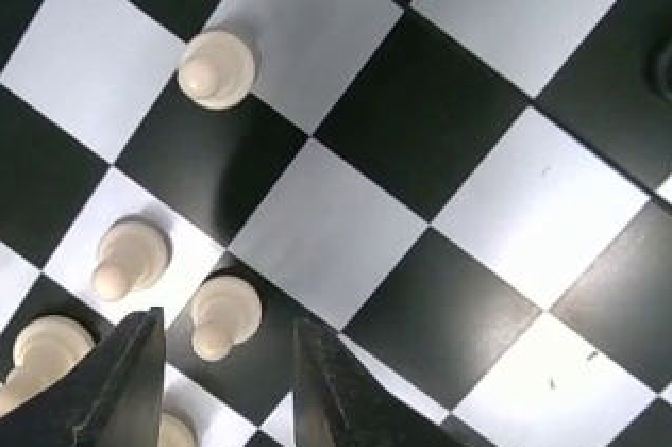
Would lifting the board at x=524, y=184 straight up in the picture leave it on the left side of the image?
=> No
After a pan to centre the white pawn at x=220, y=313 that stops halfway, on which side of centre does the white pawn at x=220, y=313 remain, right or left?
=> Left
